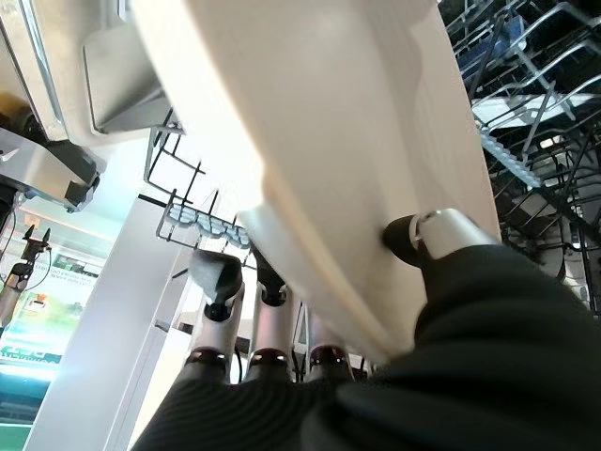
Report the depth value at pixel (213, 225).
Approx. 37.4 centimetres.
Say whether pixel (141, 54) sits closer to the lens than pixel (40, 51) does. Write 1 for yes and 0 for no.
0
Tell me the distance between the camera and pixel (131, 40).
Approx. 30.7 centimetres.
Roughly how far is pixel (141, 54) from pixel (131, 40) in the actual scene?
Approx. 2.7 centimetres.
